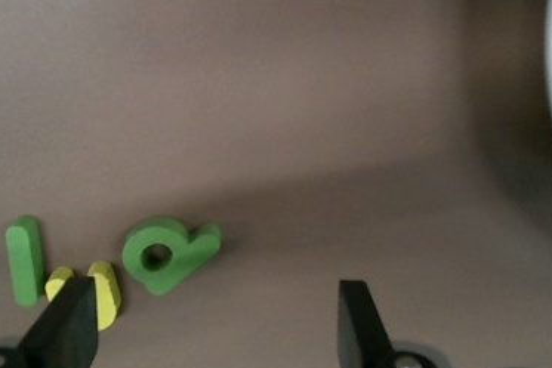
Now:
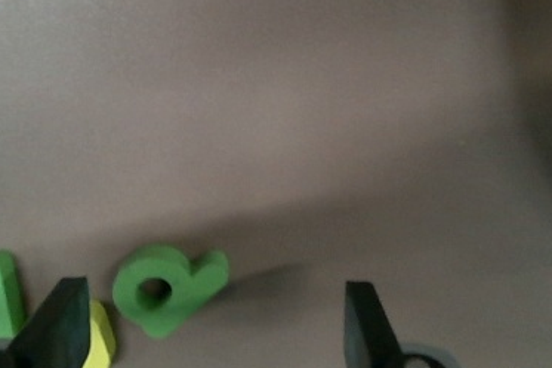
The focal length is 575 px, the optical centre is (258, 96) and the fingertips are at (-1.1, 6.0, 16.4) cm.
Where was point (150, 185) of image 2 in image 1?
[158, 164]
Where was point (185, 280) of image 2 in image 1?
[184, 246]
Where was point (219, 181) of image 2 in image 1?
[217, 162]
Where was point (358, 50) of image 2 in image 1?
[339, 50]
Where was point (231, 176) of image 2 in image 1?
[227, 159]
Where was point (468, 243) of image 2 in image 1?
[421, 221]
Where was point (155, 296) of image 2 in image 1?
[157, 259]
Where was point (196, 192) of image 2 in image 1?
[196, 171]
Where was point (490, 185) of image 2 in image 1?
[440, 170]
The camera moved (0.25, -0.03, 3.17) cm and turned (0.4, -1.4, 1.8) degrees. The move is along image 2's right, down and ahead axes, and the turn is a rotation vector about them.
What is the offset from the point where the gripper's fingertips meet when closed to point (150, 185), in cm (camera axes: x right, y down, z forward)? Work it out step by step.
Match in image 1: (158, 164)
Lens distortion: small
Without the rotation = (158, 164) rotated by (-0.4, 1.4, -1.8) degrees = (175, 171)
Parallax in x = 175 − 150 = 25 px
Pixels from centre = 175 − 258 = -83 px
Depth = (focal length × move right − pixels from centre × move ahead) / parallax = (575 × 0.25 − (-83) × 3.17) / 25 = (143.75 − (-263.11)) / 25 = 406.86 / 25 = 16.3 cm
Right of the camera = (x − centre x) × depth / focal length = (150 − 258) × 16.3 / 575 = -3.1 cm
Down from the camera = (y − centre y) × depth / focal length = (185 − 96) × 16.3 / 575 = 2.5 cm
Offset = (right, down, depth) − fingertips = (-3.1, 2.5, 16.3) − (-1.1, 6.0, 16.4) = (-2.0, -3.5, -0.1) cm
Between the fingers? no
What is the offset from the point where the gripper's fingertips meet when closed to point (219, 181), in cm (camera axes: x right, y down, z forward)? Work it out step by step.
Match in image 1: (217, 162)
Lens distortion: small
Without the rotation = (217, 162) rotated by (-0.4, 1.4, -1.8) degrees = (233, 167)
Parallax in x = 233 − 219 = 14 px
Pixels from centre = 233 − 258 = -25 px
Depth = (focal length × move right − pixels from centre × move ahead) / parallax = (575 × 0.25 − (-25) × 3.17) / 14 = (143.75 − (-79.25)) / 14 = 223 / 14 = 15.9 cm
Right of the camera = (x − centre x) × depth / focal length = (219 − 258) × 15.9 / 575 = -1.1 cm
Down from the camera = (y − centre y) × depth / focal length = (181 − 96) × 15.9 / 575 = 2.4 cm
Offset = (right, down, depth) − fingertips = (-1.1, 2.4, 15.9) − (-1.1, 6.0, 16.4) = (0.0, -3.6, -0.5) cm
Between the fingers? no
